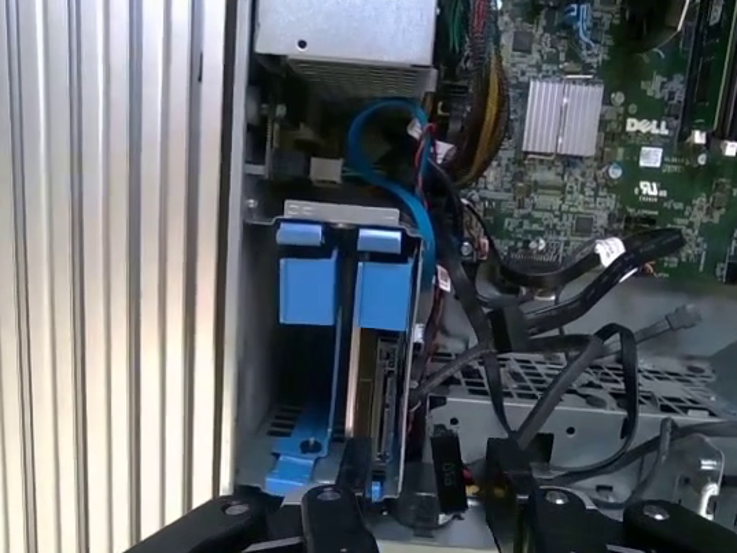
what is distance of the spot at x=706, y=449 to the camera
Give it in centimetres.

22.0

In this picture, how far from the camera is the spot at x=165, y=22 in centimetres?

35.3

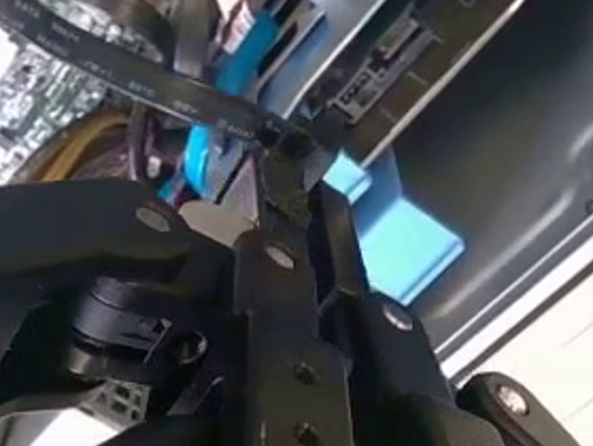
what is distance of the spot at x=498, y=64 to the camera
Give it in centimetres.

27.3

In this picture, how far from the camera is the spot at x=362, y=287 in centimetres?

13.0

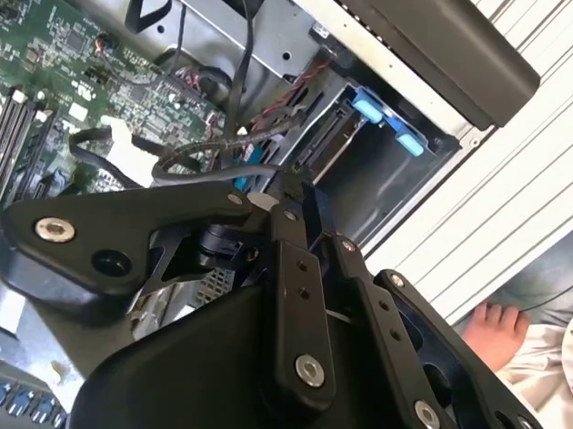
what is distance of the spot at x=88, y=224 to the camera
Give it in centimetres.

7.2

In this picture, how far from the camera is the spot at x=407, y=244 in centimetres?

41.9

